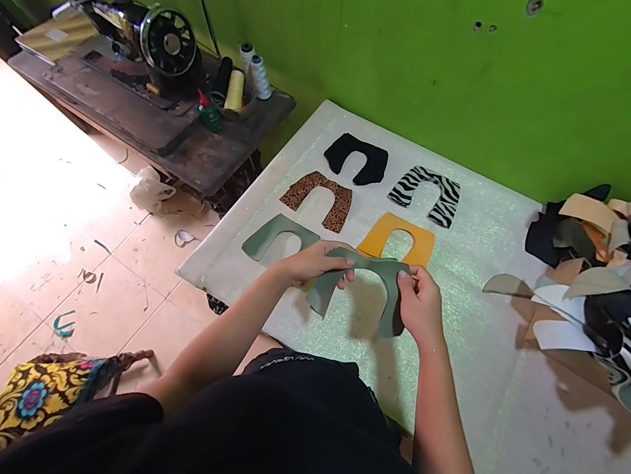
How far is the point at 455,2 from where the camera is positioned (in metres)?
0.460

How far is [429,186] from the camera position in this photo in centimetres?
67.0

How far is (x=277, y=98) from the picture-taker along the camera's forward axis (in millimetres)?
814

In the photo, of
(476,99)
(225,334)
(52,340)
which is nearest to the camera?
(225,334)

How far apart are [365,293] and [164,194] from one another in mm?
1333

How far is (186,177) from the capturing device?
2.346 feet

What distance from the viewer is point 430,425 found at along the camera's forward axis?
0.325 m

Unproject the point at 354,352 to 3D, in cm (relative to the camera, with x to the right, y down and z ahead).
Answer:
(7.8, 23.0, 54.3)

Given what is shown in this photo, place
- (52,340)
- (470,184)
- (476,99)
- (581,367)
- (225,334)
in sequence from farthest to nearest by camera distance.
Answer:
(52,340), (470,184), (476,99), (581,367), (225,334)

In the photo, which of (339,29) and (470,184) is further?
(470,184)

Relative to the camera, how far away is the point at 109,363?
98.0 centimetres

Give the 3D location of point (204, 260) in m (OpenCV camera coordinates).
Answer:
(-0.252, 0.054, 0.618)

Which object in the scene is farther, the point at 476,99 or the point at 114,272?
the point at 114,272

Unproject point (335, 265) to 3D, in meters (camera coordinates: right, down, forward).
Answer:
(0.031, 0.043, 0.415)

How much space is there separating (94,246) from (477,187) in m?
1.807

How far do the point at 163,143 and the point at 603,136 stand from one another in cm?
96.4

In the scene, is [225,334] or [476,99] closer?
[225,334]

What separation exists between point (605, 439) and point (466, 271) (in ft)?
1.171

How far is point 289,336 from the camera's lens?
559 mm

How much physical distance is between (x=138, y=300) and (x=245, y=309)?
49.09 inches

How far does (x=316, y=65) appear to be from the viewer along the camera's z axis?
73.2cm

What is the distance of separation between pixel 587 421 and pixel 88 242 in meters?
2.019

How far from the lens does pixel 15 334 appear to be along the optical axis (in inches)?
52.16
